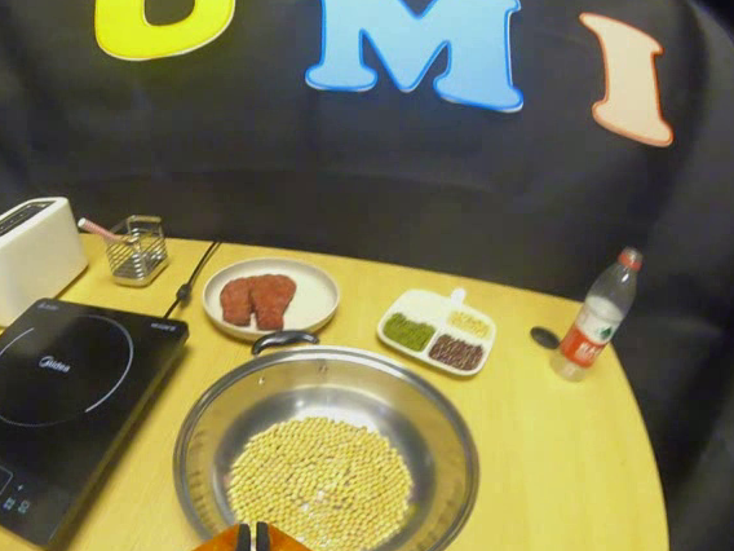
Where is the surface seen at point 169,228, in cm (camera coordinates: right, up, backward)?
(-40.2, 12.6, -79.7)

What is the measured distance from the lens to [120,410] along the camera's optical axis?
1.088 ft

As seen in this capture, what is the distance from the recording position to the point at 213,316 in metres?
0.539

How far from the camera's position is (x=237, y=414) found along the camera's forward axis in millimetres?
367

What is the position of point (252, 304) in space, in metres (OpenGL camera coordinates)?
(-0.166, -0.046, -0.585)

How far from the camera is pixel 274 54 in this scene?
2.011 ft

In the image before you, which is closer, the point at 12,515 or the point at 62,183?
the point at 12,515

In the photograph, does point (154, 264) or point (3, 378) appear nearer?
point (3, 378)

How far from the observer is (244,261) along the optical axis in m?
0.682

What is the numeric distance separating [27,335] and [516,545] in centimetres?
64.2

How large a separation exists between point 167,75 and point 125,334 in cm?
55.1

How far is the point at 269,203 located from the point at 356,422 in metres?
0.508

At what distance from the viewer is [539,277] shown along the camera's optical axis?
786mm

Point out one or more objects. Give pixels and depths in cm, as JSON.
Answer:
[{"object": "pot", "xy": [327, 462], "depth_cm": 37.1}, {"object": "induction cooktop", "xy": [49, 414], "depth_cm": 29.9}]

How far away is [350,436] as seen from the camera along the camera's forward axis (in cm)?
40.4

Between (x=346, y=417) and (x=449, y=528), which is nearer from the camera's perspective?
(x=449, y=528)

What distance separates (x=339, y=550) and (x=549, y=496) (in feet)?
0.813

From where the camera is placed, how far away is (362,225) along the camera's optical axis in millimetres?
775
